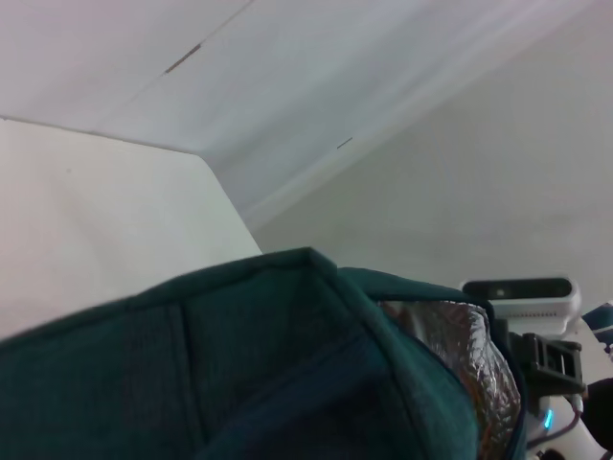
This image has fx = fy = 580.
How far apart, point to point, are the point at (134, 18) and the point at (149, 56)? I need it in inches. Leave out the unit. 2.4
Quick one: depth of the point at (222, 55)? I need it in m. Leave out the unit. 0.581
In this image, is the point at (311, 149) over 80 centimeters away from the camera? yes
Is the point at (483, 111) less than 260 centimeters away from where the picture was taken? yes
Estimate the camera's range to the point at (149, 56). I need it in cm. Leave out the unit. 51.1
